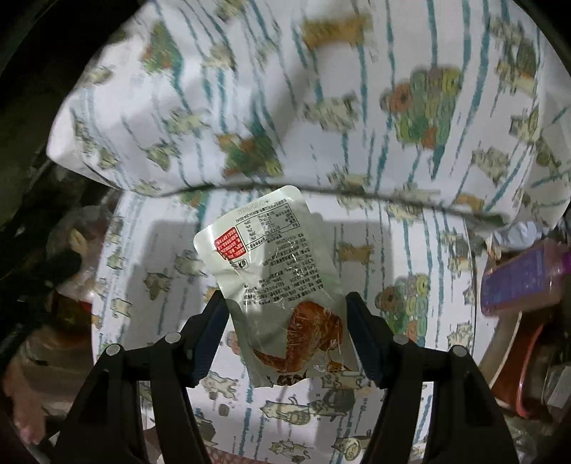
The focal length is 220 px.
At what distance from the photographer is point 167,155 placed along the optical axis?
8.96 inches

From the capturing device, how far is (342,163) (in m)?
0.185

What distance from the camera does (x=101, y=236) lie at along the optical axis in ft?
1.280

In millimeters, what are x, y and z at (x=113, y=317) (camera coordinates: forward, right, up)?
(243, -262, -122)

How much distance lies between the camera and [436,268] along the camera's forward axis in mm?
209

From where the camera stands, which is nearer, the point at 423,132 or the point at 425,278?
the point at 423,132

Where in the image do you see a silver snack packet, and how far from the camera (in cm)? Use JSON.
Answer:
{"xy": [271, 271], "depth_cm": 11.1}

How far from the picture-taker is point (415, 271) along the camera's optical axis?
21.4 centimetres

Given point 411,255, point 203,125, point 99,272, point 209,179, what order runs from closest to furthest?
point 203,125, point 411,255, point 209,179, point 99,272

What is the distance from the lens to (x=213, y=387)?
0.644 ft

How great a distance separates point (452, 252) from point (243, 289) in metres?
0.249

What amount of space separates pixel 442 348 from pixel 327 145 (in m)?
0.245

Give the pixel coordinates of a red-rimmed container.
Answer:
(514, 357)

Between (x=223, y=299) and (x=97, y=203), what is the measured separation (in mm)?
512

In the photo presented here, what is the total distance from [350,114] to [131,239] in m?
0.345

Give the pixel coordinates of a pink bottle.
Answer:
(521,275)

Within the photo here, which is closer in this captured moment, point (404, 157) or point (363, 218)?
point (404, 157)

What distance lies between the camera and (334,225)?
0.250m

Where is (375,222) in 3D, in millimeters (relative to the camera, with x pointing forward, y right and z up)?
(243, 107, 18)

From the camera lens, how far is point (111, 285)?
26.4 cm
